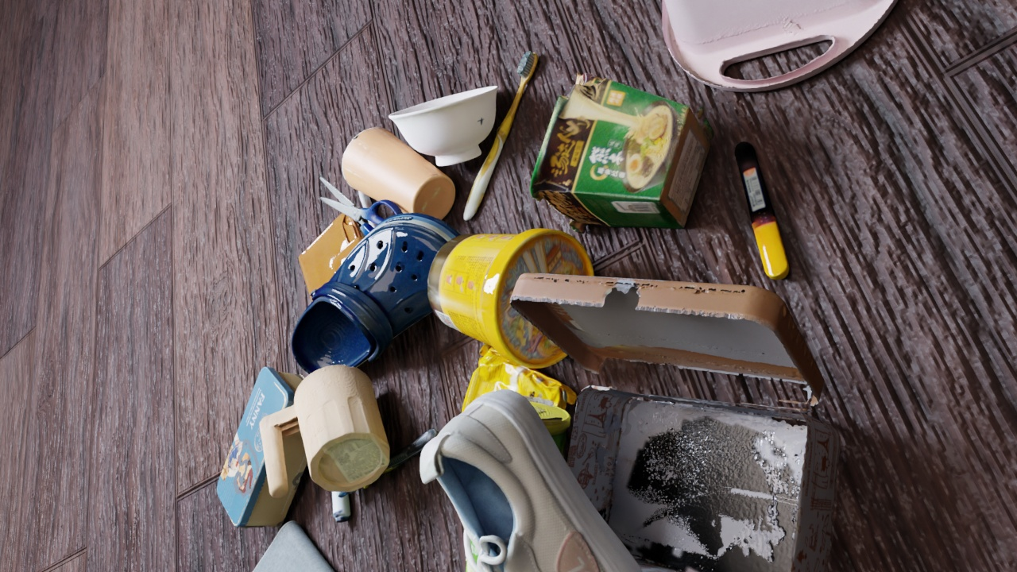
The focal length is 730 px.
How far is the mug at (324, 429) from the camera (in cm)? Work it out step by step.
Edge pixels: (327, 366), (328, 491)
True size across the view ≈ 12.7 cm
Size in the image = √((328 - 327)² + (491 - 366)²) = 125 px
Distance = focal length · true size / size in the image = 730 · 12.7 / 125 = 74.2 cm
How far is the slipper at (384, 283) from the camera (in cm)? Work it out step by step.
Edge pixels: (443, 221), (306, 372)
True size across the view ≈ 21.2 cm
Size in the image = √((443 - 306)² + (372 - 221)²) = 204 px
Distance = focal length · true size / size in the image = 730 · 21.2 / 204 = 75.9 cm
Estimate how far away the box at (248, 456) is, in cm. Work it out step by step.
Edge pixels: (299, 376), (240, 527)
True size across the view ≈ 18.5 cm
Size in the image = √((299 - 240)² + (527 - 376)²) = 162 px
Distance = focal length · true size / size in the image = 730 · 18.5 / 162 = 83.4 cm
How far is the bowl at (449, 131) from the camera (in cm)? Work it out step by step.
Edge pixels: (388, 117), (497, 87)
True size across the view ≈ 11.9 cm
Size in the image = √((497 - 388)² + (117 - 87)²) = 113 px
Distance = focal length · true size / size in the image = 730 · 11.9 / 113 = 76.9 cm
